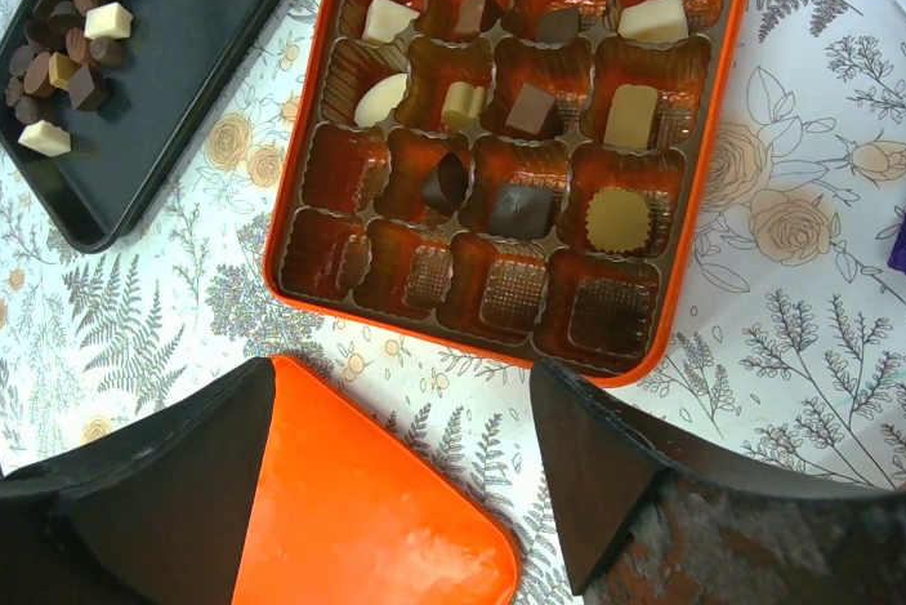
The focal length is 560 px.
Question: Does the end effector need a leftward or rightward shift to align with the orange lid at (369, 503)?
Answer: left

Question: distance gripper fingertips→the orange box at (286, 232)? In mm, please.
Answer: approximately 148 mm

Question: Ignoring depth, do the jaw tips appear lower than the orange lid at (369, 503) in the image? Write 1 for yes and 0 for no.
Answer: 0

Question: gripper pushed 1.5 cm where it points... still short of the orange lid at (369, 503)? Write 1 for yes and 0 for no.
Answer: 1

